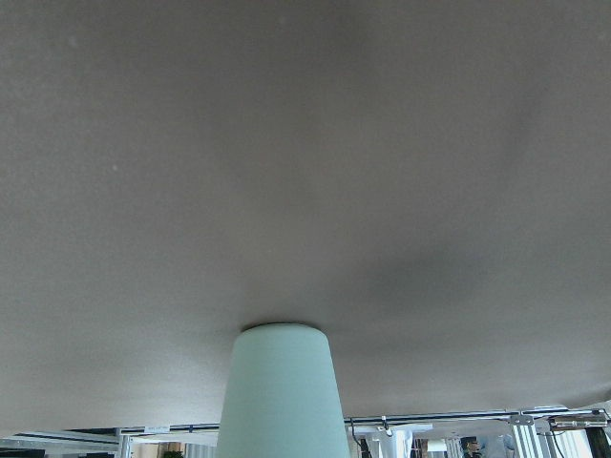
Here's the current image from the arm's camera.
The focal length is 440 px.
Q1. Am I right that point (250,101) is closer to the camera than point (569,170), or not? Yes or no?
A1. yes

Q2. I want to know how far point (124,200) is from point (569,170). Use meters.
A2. 0.135 metres

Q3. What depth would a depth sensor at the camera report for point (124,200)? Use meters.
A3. 0.137 metres

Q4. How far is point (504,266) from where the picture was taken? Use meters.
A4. 0.196 metres

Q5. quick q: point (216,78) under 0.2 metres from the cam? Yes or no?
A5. yes

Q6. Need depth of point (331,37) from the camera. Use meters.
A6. 0.088 metres

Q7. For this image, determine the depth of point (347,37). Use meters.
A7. 0.088 metres

